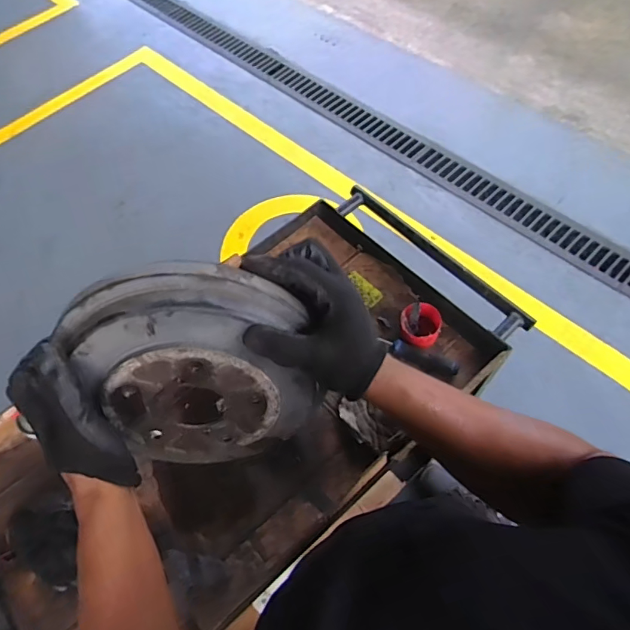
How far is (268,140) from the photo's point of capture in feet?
7.153

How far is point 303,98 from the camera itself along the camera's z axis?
2354 mm

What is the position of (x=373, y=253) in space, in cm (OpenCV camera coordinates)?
(11.1, -11.6, 89.0)

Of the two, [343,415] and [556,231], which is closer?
[343,415]

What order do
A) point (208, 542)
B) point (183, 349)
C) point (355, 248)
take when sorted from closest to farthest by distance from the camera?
point (183, 349), point (208, 542), point (355, 248)

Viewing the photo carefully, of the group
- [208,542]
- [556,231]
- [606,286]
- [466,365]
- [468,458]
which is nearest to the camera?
[468,458]

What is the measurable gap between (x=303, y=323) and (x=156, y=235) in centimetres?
174.7

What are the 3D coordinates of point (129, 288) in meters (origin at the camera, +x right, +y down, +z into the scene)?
(-0.146, -0.020, 0.373)

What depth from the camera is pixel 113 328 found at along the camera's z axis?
37.3 centimetres

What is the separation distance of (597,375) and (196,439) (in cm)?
143.6

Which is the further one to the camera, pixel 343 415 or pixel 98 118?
pixel 98 118

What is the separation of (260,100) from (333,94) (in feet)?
1.201

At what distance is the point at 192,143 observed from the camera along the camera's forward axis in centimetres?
221.8

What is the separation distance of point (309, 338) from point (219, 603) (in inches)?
17.71

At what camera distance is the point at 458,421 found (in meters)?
0.424

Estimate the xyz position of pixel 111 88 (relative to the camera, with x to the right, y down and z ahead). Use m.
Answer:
(-1.016, -1.130, 2.360)

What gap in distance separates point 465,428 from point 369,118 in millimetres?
2101

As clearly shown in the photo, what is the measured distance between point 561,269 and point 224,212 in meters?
1.379

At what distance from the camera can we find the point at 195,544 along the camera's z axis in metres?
0.672

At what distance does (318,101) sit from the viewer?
2343mm

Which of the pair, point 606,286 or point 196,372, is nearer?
point 196,372

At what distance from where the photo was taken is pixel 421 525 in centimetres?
52.1

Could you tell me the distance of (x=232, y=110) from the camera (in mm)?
2302
